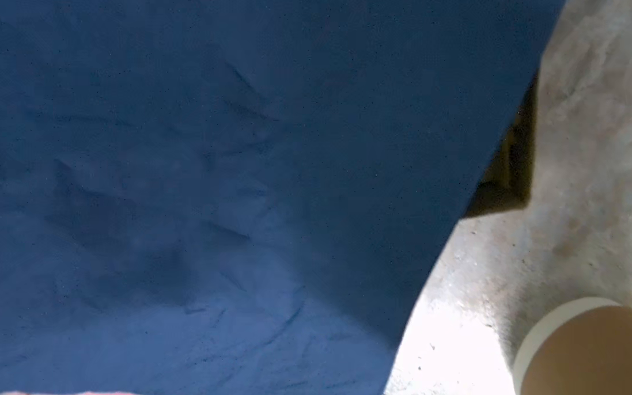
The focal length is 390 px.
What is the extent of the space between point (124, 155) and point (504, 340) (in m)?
0.164

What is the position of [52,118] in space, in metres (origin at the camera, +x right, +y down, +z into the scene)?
(-0.080, -0.022, 0.143)

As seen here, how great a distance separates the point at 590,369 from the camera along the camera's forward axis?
0.108 metres

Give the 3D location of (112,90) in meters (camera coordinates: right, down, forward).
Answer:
(-0.061, -0.031, 0.139)

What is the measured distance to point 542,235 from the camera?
146 mm

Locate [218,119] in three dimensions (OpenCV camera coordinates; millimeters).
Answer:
(-29, -23, 134)

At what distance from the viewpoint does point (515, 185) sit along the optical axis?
0.329 ft

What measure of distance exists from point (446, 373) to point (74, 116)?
0.560ft

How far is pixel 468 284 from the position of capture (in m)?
0.159

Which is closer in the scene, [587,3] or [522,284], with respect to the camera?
[587,3]

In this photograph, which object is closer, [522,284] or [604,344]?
[604,344]

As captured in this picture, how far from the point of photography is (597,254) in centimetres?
14.2

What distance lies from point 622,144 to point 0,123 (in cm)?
21.4

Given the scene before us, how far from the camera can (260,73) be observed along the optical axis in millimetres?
127

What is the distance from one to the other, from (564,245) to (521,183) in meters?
0.073

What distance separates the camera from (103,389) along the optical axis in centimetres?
15.8

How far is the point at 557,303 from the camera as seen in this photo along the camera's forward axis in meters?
0.150

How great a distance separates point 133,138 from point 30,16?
0.135 ft

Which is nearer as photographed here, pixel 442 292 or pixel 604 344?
pixel 604 344

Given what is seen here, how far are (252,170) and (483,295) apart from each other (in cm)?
10.7

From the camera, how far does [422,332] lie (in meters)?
0.169
